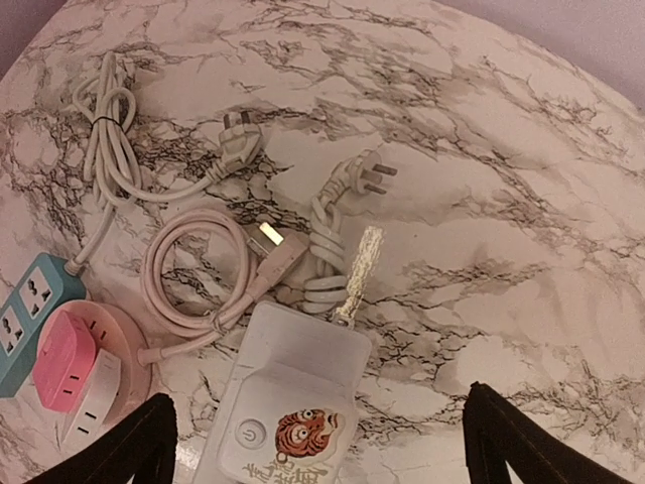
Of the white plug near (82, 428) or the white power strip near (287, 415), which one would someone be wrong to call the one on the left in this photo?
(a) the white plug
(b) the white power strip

b

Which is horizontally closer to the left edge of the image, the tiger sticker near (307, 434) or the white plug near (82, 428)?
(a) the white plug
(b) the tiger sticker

a

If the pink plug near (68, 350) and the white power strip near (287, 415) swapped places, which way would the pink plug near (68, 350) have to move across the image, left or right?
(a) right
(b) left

a

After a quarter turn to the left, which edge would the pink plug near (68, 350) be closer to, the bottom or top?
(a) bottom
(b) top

a

